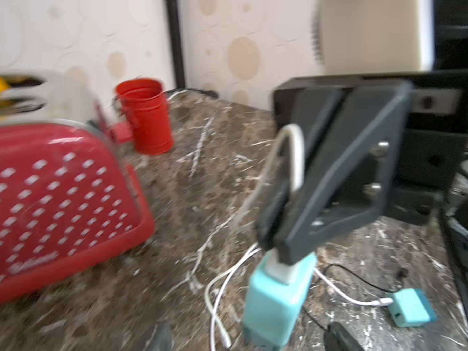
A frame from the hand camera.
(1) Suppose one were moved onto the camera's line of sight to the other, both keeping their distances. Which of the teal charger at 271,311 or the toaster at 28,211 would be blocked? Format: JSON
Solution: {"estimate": "the toaster"}
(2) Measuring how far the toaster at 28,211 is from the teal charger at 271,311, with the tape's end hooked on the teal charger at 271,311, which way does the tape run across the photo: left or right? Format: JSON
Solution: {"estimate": "left"}
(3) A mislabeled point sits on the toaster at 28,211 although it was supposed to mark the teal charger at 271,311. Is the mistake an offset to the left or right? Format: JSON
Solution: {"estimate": "left"}
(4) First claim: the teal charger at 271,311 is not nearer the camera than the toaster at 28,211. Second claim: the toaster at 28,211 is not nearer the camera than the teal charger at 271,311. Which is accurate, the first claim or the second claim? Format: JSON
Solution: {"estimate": "the second claim"}
